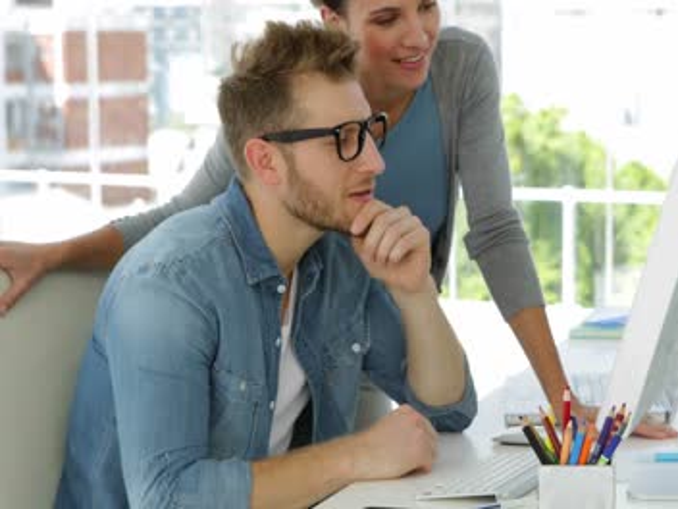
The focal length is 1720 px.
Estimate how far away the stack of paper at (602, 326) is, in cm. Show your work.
Endpoints: (570, 330), (624, 330)
Physical size ~ 9.3 cm
Size in pixels = 624 - 570 = 54 px
Distance = focal length * physical size / size in pixels = 1720 * 9.3 / 54 = 296.2 cm
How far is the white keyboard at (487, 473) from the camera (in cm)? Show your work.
Endpoints: (417, 494), (537, 480)
Physical size ~ 13.8 cm
Size in pixels = sqrt((537 - 417)**2 + (494 - 480)**2) = 121 px
Distance = focal length * physical size / size in pixels = 1720 * 13.8 / 121 = 196.2 cm
